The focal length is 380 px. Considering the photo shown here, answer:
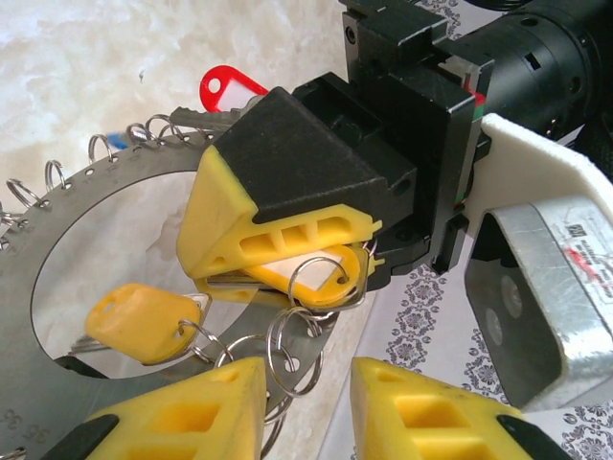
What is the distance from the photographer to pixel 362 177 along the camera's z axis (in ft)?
0.326

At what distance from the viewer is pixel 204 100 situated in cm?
16.1

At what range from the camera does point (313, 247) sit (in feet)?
0.371

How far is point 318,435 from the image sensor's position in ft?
1.847

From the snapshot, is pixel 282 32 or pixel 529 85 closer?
pixel 529 85

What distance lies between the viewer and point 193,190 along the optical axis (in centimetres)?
11.8

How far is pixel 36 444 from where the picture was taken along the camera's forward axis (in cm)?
11.0

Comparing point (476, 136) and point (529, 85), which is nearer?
point (476, 136)

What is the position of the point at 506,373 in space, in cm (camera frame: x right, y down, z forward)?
(5.1, 3.5, 9.5)

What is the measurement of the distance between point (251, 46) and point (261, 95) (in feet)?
0.828

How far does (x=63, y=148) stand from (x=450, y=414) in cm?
26.7

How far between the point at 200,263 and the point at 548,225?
0.093 metres

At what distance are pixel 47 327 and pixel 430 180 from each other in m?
0.255

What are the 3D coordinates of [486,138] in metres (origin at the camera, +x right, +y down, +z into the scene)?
(0.054, -0.029, 0.112)

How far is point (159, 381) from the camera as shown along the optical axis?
115 mm

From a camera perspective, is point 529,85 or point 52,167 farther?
point 52,167

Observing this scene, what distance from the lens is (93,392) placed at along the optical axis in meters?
0.116
